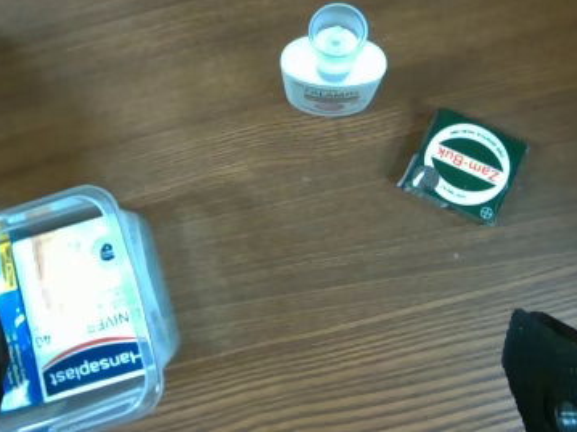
(1) Swiping the dark green square Zam-Buk packet at x=463, y=166 toward the gripper: left or right, from the camera's view?
Solution: left
(2) Compared with the small white-capped bottle at x=331, y=61, does the dark green square Zam-Buk packet at x=463, y=166 have more room between it and the photo's bottom edge?
Solution: no
